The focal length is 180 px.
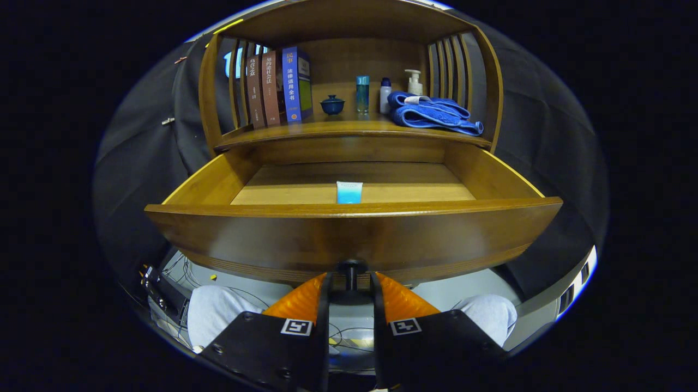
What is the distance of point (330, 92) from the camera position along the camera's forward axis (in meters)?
0.479

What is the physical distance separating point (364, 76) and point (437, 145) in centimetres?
29.3

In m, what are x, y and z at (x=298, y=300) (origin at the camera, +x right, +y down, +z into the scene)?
(-0.034, 0.069, 0.092)

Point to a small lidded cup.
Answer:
(332, 104)

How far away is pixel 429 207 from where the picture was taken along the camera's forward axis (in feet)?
0.354

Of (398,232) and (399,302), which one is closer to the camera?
(399,302)

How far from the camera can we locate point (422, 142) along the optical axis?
36.9 cm

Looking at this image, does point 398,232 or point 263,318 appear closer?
point 263,318

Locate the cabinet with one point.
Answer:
[349,32]

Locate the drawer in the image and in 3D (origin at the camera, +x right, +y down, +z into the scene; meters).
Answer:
(349, 231), at (-0.002, 0.021, 0.113)

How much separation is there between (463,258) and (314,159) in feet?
1.233

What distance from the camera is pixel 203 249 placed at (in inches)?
5.39

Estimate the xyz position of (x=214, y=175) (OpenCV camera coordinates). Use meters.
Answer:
(-0.231, -0.053, 0.230)

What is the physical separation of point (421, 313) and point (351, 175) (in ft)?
1.051

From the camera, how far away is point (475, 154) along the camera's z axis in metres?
0.259

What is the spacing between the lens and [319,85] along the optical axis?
1.507ft

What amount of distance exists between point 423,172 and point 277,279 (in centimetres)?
35.4

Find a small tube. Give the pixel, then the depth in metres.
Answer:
(349, 192), 0.279 metres

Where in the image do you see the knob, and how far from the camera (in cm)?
(351, 272), 12.7 cm

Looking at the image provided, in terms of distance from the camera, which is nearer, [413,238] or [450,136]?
[413,238]

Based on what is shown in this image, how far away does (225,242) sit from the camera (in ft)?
0.410

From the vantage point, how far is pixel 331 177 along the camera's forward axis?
0.353 m

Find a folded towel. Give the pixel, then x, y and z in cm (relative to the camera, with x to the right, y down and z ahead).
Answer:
(433,113), at (14.7, -18.6, 26.0)
